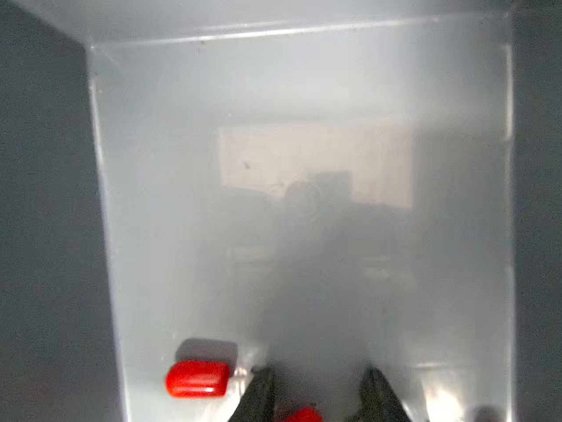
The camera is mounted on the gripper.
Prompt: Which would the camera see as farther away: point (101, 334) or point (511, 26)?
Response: point (101, 334)

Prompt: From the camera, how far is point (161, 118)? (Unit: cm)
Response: ~9.7 cm

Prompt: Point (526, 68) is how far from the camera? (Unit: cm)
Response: ~7.6 cm

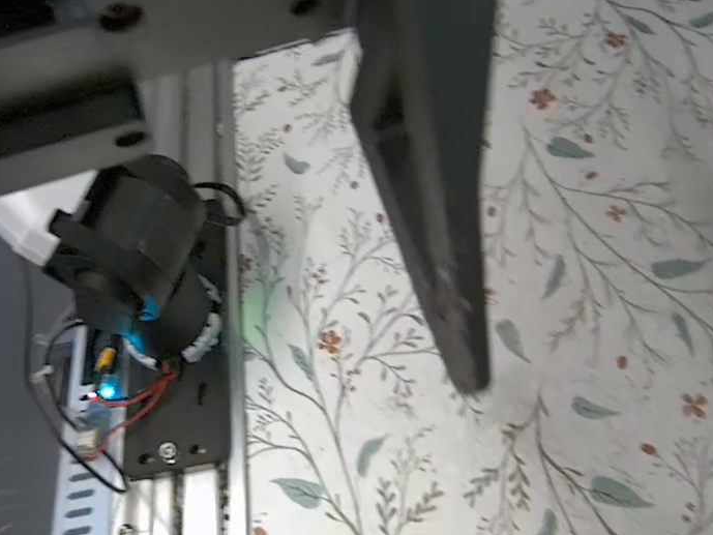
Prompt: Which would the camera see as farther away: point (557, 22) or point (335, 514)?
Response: point (557, 22)

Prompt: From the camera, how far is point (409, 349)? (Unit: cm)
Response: ~45.2 cm

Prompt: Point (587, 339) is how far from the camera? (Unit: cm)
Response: ~43.3 cm

